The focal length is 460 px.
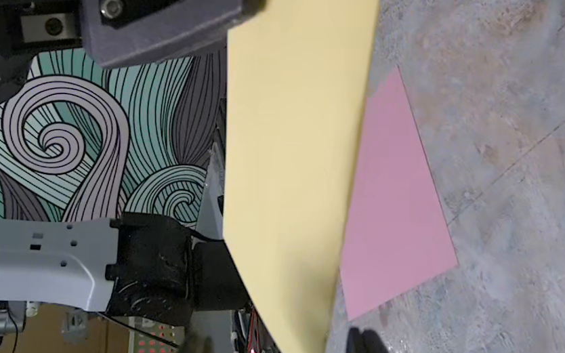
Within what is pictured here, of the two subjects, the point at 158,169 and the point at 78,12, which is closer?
the point at 78,12

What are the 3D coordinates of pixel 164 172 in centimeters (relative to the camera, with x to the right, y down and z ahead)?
(-20.3, -1.2, 78.8)

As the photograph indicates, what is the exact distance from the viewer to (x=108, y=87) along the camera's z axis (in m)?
0.67

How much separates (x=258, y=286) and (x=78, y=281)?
1.103 feet

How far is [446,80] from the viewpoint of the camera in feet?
0.77

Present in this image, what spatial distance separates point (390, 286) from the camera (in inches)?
11.04

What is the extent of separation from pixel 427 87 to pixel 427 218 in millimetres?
66

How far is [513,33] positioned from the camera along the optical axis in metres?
0.20

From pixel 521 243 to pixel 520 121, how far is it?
46mm

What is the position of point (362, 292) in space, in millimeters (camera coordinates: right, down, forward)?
(51, 66, 309)

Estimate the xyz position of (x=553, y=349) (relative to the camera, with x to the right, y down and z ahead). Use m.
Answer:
(0.099, 0.057, 0.182)

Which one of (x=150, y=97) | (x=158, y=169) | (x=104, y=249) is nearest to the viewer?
(x=104, y=249)

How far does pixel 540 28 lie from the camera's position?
18.3 centimetres

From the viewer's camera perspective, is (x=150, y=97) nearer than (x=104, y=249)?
No

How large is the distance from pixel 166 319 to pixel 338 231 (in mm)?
406

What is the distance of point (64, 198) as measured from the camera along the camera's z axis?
2.511 ft

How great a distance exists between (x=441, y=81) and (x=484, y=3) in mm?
43

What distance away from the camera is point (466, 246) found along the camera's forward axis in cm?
22.2

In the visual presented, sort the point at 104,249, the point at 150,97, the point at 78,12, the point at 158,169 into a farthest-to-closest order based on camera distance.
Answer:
the point at 158,169, the point at 150,97, the point at 104,249, the point at 78,12

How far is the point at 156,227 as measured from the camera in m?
0.46

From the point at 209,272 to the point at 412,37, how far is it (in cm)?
31.1

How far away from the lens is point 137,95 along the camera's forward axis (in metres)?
0.70
